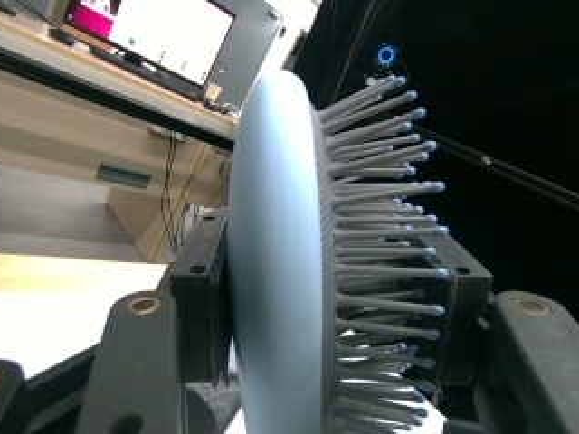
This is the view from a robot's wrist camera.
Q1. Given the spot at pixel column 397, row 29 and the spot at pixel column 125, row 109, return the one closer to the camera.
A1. The spot at pixel column 125, row 109.

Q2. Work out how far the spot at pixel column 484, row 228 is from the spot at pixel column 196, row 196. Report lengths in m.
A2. 1.15 m.

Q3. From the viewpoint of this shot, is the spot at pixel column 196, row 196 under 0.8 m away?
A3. No.

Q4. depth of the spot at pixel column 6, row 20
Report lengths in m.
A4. 1.13 m.

